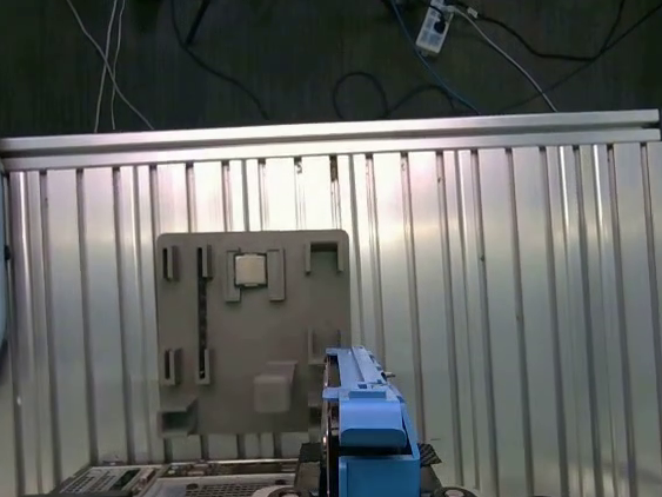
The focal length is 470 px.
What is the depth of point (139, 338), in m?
0.510
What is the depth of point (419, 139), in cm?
52.5
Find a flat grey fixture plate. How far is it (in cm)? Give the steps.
Location: (254, 329)
Opposite edges: (251, 232), (255, 433)
Span in pixels = √((255 − 251)² + (433 − 232)²) = 201 px
True span ≈ 21.7 cm
Depth = focal length × true span ÷ span in pixels = 470 × 21.7 ÷ 201 = 50.7 cm
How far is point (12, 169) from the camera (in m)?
0.507
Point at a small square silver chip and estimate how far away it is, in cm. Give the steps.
Location: (251, 269)
Opposite edges: (250, 253), (250, 286)
Span in pixels = 286 − 253 = 33 px
True span ≈ 3.5 cm
Depth = focal length × true span ÷ span in pixels = 470 × 3.5 ÷ 33 = 49.8 cm
